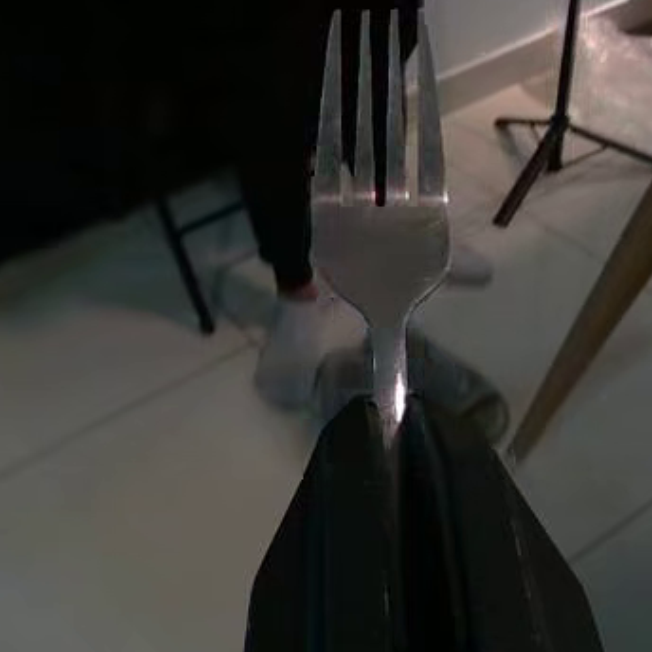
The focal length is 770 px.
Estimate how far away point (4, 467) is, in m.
1.05
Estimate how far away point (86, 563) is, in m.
0.93
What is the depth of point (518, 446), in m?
0.96
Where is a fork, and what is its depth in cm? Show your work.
Pixel: (381, 253)
Opposite edges: (314, 231), (448, 227)
Span in pixels = sqrt((448 - 314)^2 + (231 - 227)^2) = 134 px
True span ≈ 2.2 cm
Distance from the camera = focal length * true span / span in pixels = 770 * 2.2 / 134 = 12.6 cm
